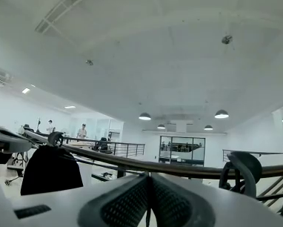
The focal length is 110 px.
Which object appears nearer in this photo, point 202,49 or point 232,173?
point 232,173

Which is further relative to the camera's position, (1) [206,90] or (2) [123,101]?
(2) [123,101]

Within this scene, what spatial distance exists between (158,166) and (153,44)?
274.4 centimetres

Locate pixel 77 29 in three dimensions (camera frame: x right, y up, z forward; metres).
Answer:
(-1.518, 1.969, 2.140)

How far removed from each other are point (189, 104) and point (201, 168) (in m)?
4.48

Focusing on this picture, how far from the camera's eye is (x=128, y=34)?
234.7 centimetres

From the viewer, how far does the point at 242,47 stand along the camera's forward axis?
1.86 meters

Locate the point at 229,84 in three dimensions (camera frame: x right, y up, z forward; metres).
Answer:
(2.929, 1.014, 3.040)

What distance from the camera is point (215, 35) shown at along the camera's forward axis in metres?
1.89

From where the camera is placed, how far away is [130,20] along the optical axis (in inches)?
79.74

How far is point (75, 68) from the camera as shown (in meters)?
2.84

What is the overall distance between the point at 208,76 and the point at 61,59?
4.21 metres

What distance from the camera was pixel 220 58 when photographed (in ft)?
7.84

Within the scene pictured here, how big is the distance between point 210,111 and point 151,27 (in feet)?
15.13

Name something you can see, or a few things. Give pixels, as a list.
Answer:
- bag [52,172]

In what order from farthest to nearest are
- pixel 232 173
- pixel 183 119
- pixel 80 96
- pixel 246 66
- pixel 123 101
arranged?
pixel 183 119
pixel 123 101
pixel 80 96
pixel 246 66
pixel 232 173

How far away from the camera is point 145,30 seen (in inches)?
87.00

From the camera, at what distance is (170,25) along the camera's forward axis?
1989mm
